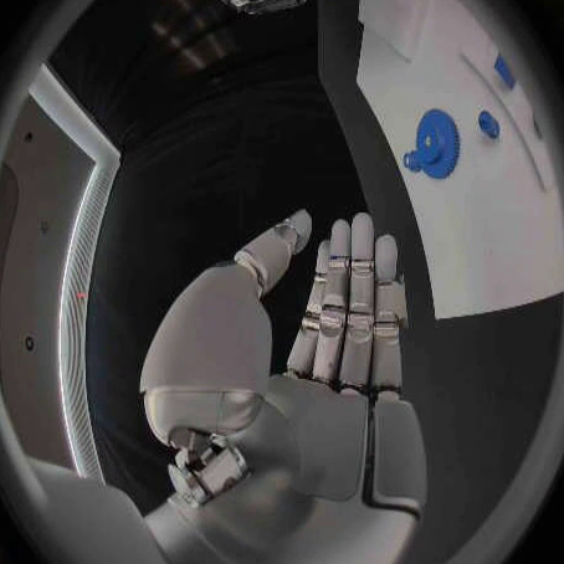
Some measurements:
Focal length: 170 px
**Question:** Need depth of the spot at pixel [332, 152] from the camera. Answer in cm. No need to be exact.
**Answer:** 67 cm or so.

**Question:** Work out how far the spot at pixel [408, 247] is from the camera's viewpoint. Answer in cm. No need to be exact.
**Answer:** Close to 22 cm.

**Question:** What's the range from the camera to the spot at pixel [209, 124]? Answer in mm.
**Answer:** It's 822 mm away.

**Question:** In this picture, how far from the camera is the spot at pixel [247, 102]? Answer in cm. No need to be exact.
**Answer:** 79 cm from the camera.

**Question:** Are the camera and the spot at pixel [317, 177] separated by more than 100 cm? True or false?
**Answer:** false

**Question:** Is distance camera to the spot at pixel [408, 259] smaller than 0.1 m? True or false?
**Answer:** false

